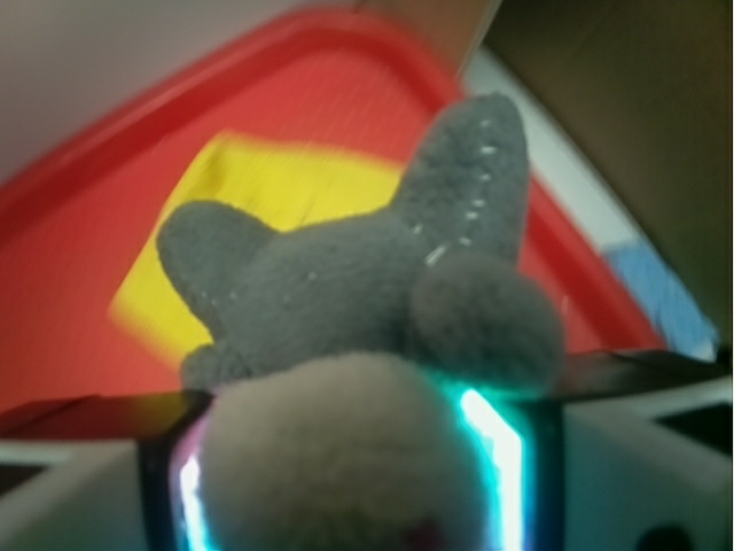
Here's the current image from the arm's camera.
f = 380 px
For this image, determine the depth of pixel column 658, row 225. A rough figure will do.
~0.19 meters
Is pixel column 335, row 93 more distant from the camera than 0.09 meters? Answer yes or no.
yes
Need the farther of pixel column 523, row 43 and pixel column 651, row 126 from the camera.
pixel column 523, row 43
